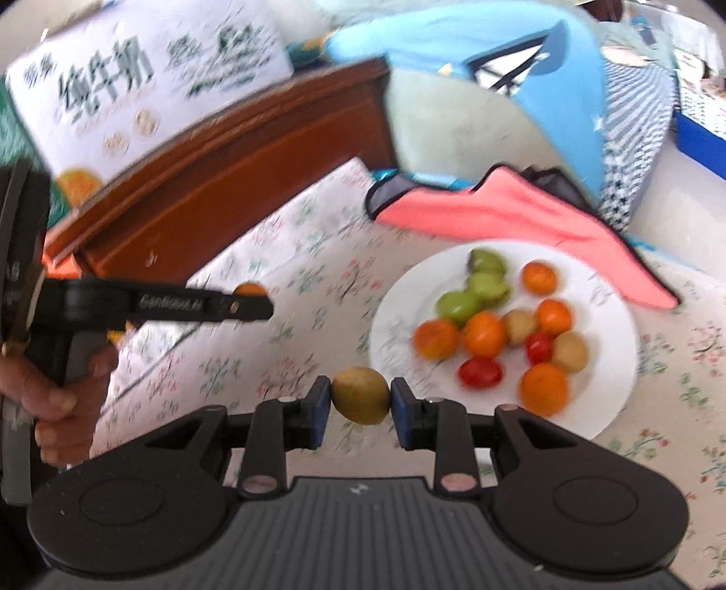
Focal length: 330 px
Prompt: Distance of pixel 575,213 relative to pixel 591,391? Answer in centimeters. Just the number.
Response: 17.7

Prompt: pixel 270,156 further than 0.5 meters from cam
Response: No.

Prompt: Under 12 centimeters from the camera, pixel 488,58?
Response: No.

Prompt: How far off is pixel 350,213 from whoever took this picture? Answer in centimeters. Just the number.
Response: 41.9

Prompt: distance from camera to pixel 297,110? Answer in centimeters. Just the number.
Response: 36.3

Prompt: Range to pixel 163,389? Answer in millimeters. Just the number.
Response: 295

